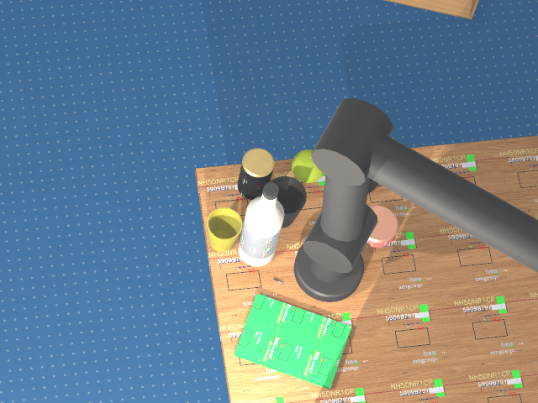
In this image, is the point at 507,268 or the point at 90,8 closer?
the point at 507,268

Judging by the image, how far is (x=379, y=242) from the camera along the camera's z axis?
13.638 ft

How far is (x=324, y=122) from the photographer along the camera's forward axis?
5.150 meters

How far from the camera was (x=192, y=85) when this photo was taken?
16.918 ft

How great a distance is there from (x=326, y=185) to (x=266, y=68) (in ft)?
4.839

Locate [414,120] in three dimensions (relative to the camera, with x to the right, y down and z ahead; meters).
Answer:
(0.373, -0.209, 5.180)

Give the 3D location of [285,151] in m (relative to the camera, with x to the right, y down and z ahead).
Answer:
(0.042, -0.127, 5.106)

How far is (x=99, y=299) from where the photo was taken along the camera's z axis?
4892 millimetres

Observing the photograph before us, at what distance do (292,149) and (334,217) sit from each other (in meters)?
1.295

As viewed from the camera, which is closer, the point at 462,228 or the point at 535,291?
the point at 462,228

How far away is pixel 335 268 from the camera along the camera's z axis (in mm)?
3976

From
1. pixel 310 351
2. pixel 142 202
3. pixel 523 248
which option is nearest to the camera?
pixel 523 248

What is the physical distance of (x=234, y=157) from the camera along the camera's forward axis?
5.085m

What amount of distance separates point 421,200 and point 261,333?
0.613 m

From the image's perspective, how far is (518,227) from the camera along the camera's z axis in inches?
141.03

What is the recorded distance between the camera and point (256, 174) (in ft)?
13.425

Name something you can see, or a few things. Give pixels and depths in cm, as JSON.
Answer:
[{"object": "cup", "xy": [224, 228], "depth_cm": 415.8}, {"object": "book", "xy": [292, 341], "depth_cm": 407.1}]

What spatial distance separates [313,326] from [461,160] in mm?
506
